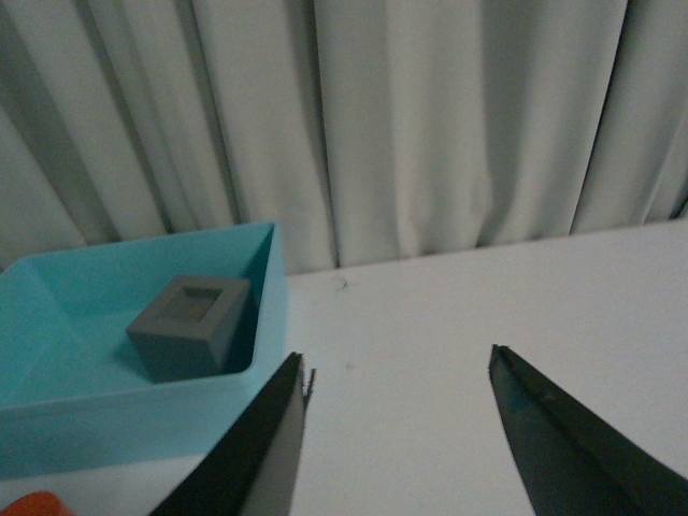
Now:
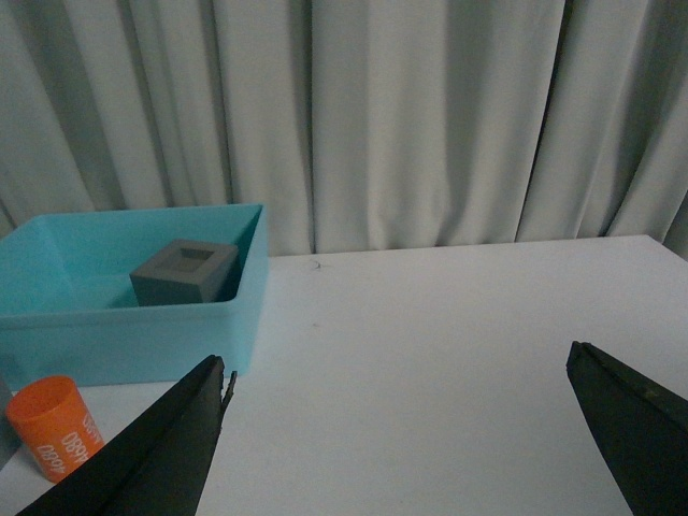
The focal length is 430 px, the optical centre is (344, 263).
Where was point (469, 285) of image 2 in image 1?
[524, 297]
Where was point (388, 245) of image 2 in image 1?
[422, 250]
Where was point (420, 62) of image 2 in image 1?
[453, 34]
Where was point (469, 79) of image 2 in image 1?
[514, 48]
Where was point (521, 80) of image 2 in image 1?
[582, 43]
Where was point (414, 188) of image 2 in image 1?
[450, 186]
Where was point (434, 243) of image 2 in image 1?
[476, 243]
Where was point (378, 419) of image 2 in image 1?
[441, 498]
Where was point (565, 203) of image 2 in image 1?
[632, 186]
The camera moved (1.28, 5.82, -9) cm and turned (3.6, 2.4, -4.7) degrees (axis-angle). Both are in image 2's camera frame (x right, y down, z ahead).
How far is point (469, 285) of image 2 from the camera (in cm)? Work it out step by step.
Match in image 1: (524, 297)
Lens distortion: small
Corrected for the turn = (524, 297) rotated by (-3.6, -2.4, 4.7) degrees = (500, 337)
Shift in y = 337 - 285 = 52 px
Pixels from centre = 337 - 263 = 74 px
Depth = (focal length * move down - pixels from centre * move ahead) / shift = (430 * 5.82 - 74 * (-9)) / 52 = (2502.6 - (-666)) / 52 = 3168.6 / 52 = 60.9 cm
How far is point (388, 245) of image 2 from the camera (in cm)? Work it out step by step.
Match in image 1: (422, 250)
Lens distortion: small
Corrected for the turn = (422, 250) rotated by (-3.6, -2.4, 4.7) degrees = (403, 283)
Shift in y = 283 - 245 = 38 px
Pixels from centre = 283 - 263 = 20 px
Depth = (focal length * move down - pixels from centre * move ahead) / shift = (430 * 5.82 - 20 * (-9)) / 38 = (2502.6 - (-180)) / 38 = 2682.6 / 38 = 70.6 cm
